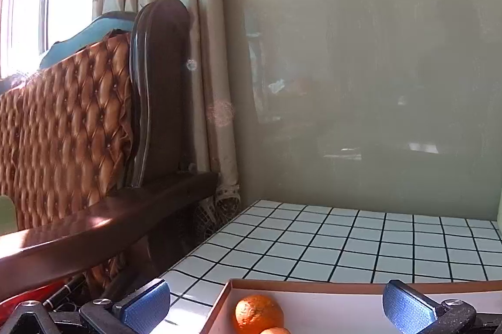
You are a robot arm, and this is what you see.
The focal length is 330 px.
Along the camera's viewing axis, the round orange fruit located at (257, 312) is 9.8 inches out.
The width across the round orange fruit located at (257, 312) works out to 1.6 inches.
